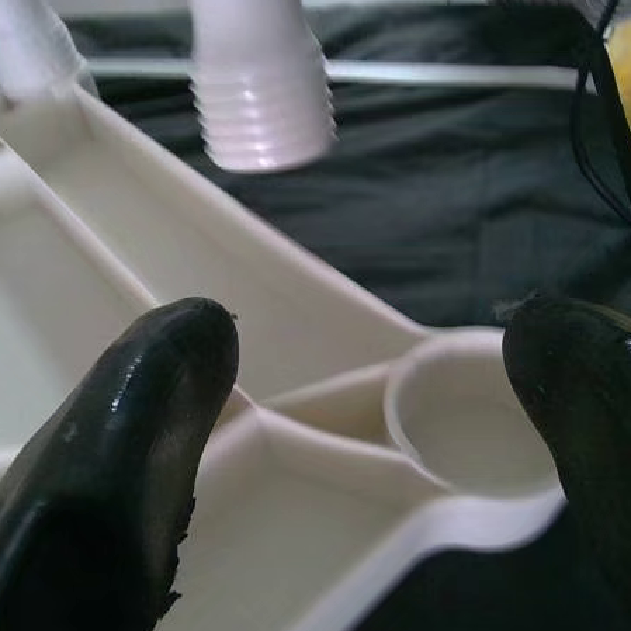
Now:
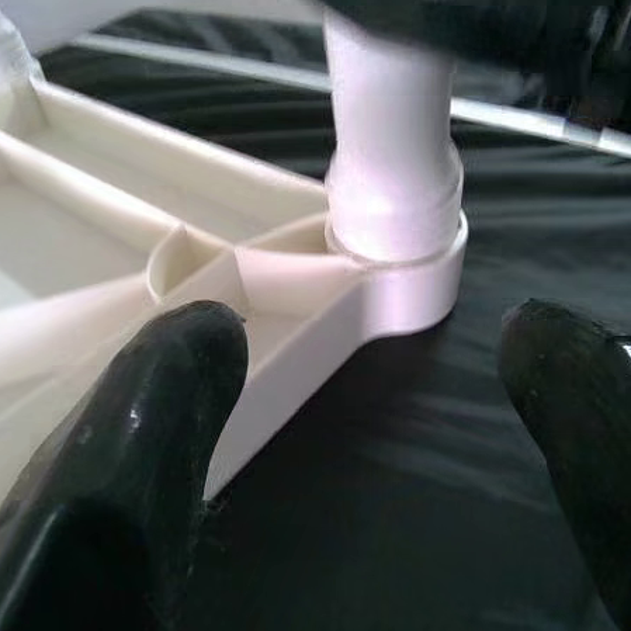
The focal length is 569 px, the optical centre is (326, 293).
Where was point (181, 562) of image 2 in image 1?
on the gripper
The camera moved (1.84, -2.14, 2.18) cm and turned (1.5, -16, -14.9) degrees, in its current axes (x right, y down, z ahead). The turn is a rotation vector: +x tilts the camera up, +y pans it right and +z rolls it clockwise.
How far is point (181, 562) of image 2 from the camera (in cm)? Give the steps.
In image 1: it moves with the camera, so can't triangulate
Depth by eye ~ 6.8 cm
